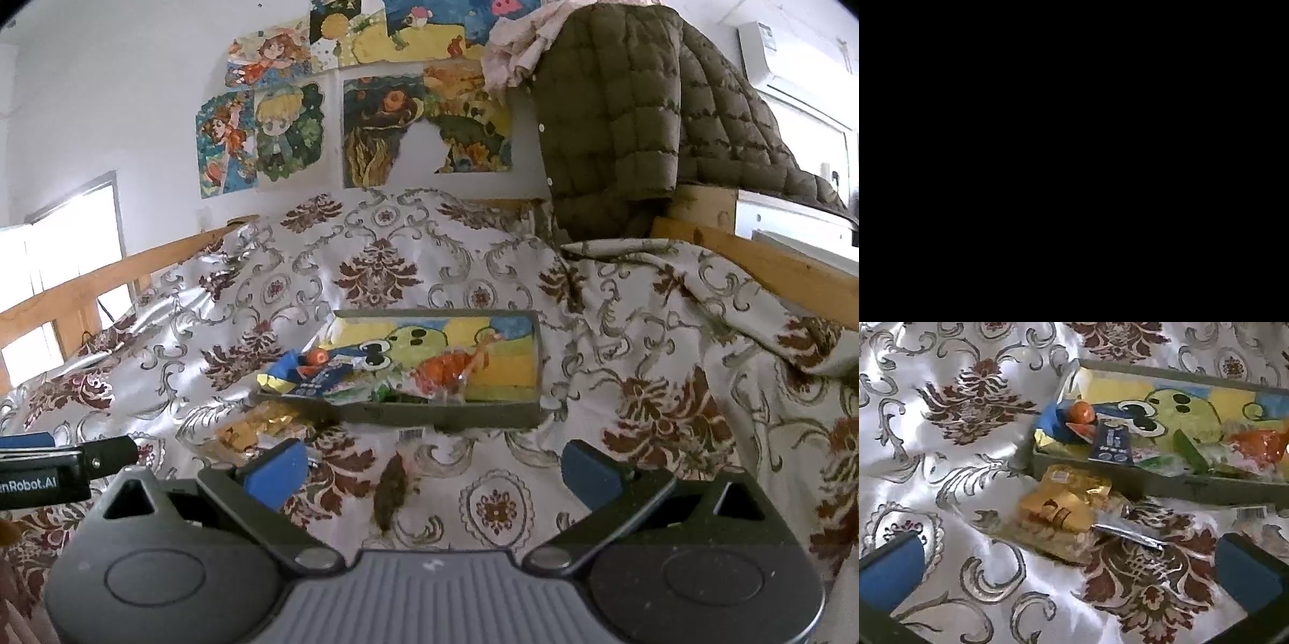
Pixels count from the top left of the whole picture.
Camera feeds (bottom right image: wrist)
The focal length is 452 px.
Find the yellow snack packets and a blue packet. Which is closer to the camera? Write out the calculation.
Yellow snack packets: pixel (1065, 510), depth ≈ 34.8 cm
Blue packet: pixel (1113, 442), depth ≈ 47.3 cm
Comparison: 34.8 < 47.3
Answer: yellow snack packets
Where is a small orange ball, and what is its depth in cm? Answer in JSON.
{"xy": [1081, 411], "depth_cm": 55.0}
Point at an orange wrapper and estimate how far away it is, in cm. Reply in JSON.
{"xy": [1261, 444], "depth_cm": 44.3}
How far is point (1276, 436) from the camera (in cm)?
45.8
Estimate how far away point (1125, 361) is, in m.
0.696
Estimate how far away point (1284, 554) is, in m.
0.358
